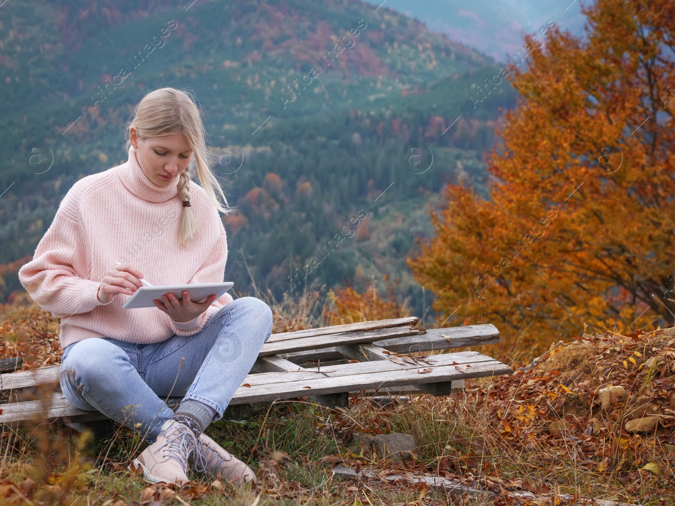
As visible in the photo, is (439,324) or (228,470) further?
(439,324)

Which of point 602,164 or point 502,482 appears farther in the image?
point 602,164

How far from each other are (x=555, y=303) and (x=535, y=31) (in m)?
7.22

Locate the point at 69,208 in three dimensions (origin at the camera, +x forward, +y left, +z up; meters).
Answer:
(2.59, 1.17, 0.20)

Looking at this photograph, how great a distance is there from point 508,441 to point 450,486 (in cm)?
76

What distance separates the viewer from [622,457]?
291cm

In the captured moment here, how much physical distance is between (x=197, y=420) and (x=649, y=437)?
2318mm

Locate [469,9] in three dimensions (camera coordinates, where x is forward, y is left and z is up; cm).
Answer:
(6659, -1462, 2697)

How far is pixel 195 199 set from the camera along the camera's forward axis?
2936 millimetres

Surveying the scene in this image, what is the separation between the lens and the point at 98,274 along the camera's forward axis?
2.62 meters

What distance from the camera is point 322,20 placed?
6673 centimetres

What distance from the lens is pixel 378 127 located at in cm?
4384

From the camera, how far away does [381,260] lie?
1269 inches

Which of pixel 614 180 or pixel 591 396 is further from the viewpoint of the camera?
pixel 614 180

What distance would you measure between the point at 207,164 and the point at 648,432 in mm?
2647

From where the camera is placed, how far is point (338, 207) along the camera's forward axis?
3642 cm

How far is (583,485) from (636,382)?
38.8 inches

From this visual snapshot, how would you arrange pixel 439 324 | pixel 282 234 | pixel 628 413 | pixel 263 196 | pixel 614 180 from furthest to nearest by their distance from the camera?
1. pixel 263 196
2. pixel 282 234
3. pixel 614 180
4. pixel 439 324
5. pixel 628 413

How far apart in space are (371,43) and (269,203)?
124ft

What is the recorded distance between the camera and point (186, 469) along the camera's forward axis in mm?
2145

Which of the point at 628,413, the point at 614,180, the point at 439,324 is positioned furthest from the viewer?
the point at 614,180

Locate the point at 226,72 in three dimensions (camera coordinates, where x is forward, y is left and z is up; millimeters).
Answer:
(59077, 11018, 17923)

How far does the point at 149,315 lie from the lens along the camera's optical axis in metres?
2.68
